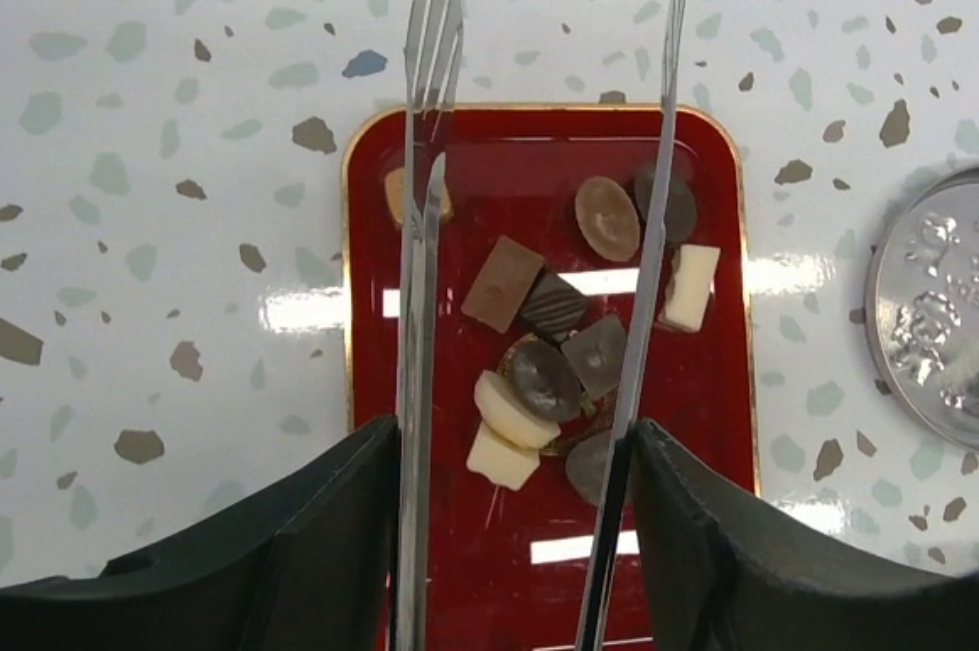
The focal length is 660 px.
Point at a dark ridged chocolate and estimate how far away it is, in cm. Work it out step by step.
Pixel: (552, 309)
Edge pixels: (535, 333), (570, 285)
Apparent span = sqrt((570 - 535)^2 + (333 - 285)^2) = 59 px
Actual span ≈ 2.4 cm
Distance = focal length * actual span / apparent span = 660 * 2.4 / 59 = 26.8 cm
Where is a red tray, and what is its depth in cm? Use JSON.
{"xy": [508, 562], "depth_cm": 28.0}
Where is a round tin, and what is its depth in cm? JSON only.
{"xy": [973, 284], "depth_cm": 31.2}
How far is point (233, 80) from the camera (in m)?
0.28
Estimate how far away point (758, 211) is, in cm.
30.4
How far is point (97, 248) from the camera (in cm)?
26.9
